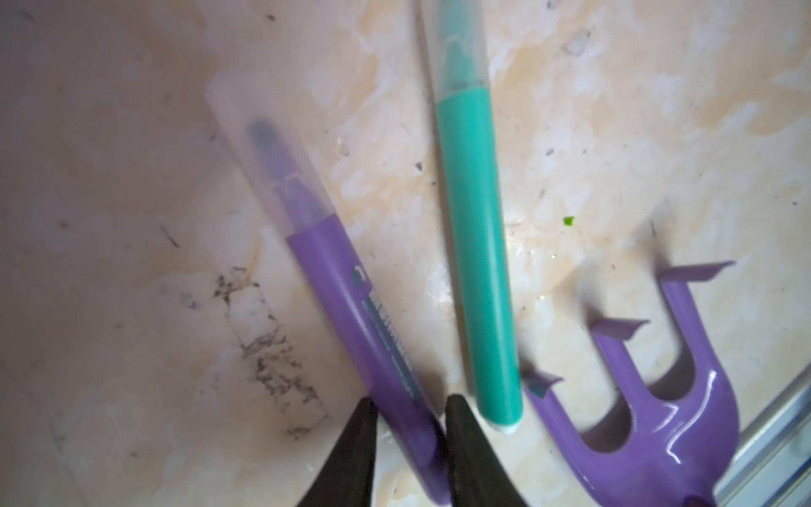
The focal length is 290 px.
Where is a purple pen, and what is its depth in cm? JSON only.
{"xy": [350, 317], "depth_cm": 7.8}
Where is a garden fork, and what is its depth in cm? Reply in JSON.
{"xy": [706, 429], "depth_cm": 11.2}
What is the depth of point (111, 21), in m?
0.067
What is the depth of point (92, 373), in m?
0.080
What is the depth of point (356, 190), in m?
0.083
